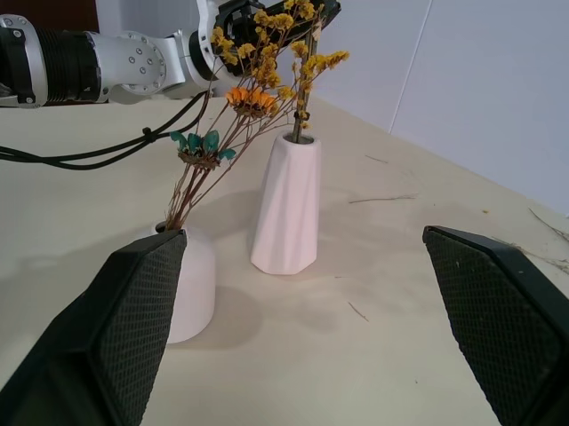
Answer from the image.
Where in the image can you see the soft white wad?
No soft white wad in this image.
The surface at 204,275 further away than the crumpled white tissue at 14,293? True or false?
Not in view.
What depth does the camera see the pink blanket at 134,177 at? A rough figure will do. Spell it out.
No pink blanket in view.
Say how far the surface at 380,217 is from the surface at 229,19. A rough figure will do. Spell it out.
Thirty-two centimetres.
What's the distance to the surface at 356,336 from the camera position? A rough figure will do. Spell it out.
Thirty-three centimetres.
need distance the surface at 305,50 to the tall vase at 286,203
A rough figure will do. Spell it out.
Fifteen centimetres.
